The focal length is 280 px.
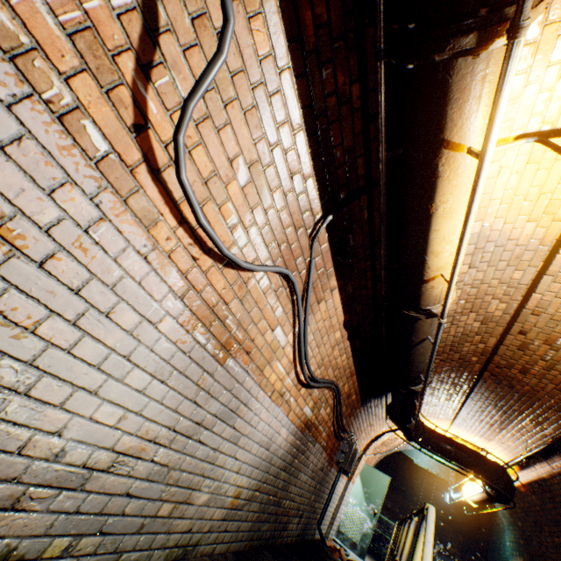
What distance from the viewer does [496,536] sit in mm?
10422

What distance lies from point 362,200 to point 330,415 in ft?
11.2

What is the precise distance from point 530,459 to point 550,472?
0.40 meters

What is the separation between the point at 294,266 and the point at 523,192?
7.08 ft

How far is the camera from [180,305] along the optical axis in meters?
1.48

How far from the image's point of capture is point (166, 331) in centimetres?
146

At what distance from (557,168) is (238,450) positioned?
138 inches

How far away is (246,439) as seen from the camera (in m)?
2.46

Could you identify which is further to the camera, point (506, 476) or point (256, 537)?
point (506, 476)

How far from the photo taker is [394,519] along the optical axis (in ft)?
42.1

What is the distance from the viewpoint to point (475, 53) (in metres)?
1.14

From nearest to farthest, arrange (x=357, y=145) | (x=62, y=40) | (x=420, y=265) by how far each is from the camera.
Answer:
(x=62, y=40) → (x=357, y=145) → (x=420, y=265)

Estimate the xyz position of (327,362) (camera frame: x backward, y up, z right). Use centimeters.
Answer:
(-347, -102, 58)

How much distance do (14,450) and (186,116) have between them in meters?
1.40

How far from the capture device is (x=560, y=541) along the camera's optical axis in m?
6.02

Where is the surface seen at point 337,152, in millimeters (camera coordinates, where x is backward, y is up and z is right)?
(-1922, 874, 387)

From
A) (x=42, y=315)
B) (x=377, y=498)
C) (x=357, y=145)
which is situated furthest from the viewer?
(x=377, y=498)

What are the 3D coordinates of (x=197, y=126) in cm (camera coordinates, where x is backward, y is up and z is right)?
(-126, 69, -37)

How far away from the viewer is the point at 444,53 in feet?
3.76

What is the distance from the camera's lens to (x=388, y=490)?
13.5 m

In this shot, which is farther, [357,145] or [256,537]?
[256,537]

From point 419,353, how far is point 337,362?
1004 millimetres

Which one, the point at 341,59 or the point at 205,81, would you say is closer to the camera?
the point at 205,81
